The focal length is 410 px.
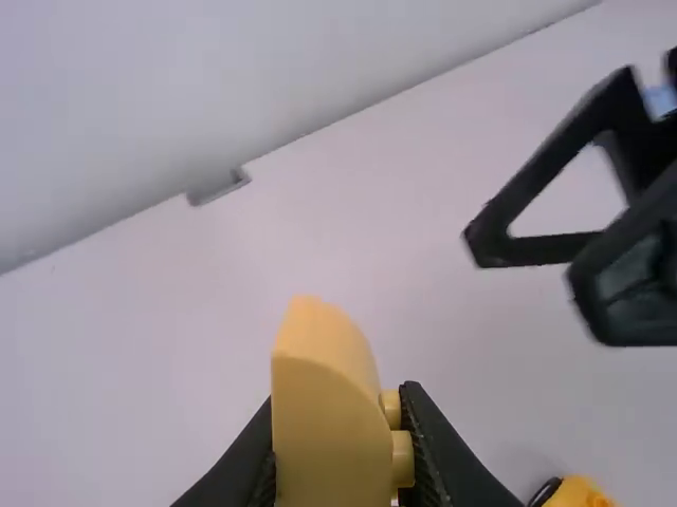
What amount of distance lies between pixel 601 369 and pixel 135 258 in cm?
38.3

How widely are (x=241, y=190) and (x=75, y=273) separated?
0.166m

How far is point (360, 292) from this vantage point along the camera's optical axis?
33.5 centimetres

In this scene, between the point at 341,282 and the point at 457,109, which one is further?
the point at 457,109

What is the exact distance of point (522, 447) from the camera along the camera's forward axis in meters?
0.257

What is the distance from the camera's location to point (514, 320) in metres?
0.314

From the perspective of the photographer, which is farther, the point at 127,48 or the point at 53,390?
the point at 127,48

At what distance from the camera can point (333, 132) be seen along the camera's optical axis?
0.478 metres

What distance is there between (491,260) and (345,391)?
0.095 meters

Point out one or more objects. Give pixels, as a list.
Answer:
- curved yellow block (329,423)

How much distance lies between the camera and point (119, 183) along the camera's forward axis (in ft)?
1.305

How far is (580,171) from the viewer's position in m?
0.418

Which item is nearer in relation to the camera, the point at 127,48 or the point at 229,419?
the point at 229,419

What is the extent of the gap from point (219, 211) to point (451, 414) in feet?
0.903

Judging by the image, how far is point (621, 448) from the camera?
254 mm

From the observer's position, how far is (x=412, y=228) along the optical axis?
0.377 m

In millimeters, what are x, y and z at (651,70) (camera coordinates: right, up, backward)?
(402, 249, -542)

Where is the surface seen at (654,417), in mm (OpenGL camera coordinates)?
(199, -104, -265)
